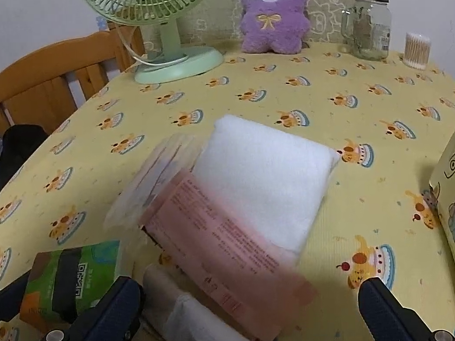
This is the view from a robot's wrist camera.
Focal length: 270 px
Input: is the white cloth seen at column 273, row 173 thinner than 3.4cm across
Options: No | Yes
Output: No
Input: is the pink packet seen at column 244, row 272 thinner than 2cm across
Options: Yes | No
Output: No
